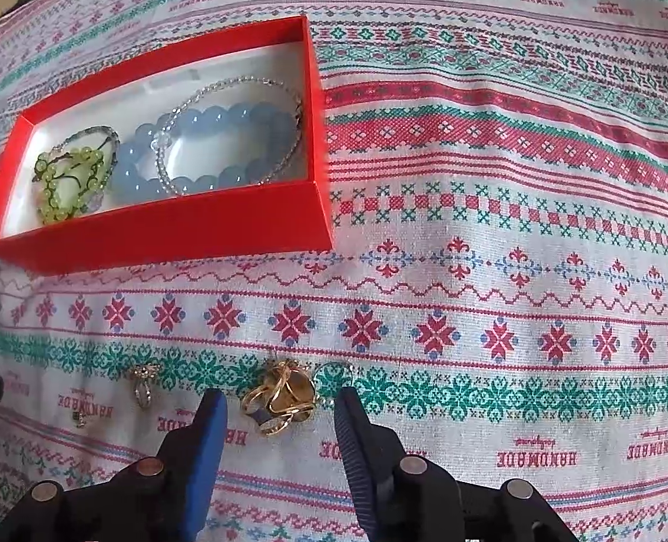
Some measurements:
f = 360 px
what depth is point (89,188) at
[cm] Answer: 13.5 centimetres
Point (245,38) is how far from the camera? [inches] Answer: 5.5 inches
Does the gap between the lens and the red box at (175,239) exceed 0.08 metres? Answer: Yep
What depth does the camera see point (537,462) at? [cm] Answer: 11.7 centimetres
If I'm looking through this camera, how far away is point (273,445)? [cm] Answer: 12.7 centimetres
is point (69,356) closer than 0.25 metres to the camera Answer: Yep
